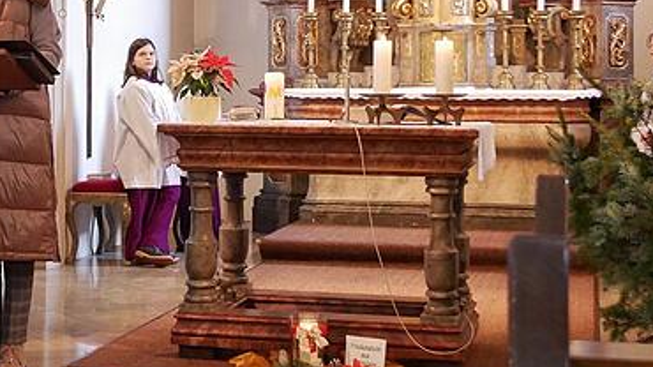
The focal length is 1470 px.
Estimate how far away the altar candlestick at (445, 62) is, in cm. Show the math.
Endpoints: (444, 37), (444, 94)
True span ≈ 25.6 cm
Span in pixels = 94 − 37 = 57 px
Depth = focal length × true span ÷ span in pixels = 1470 × 25.6 ÷ 57 = 660.2 cm
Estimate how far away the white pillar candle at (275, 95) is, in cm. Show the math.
Endpoints: (274, 71), (274, 119)
True span ≈ 21.3 cm
Span in pixels = 119 − 71 = 48 px
Depth = focal length × true span ÷ span in pixels = 1470 × 21.3 ÷ 48 = 652.3 cm
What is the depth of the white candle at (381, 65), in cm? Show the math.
Endpoints: (382, 36), (382, 93)
True span ≈ 24.9 cm
Span in pixels = 93 − 36 = 57 px
Depth = focal length × true span ÷ span in pixels = 1470 × 24.9 ÷ 57 = 642.2 cm
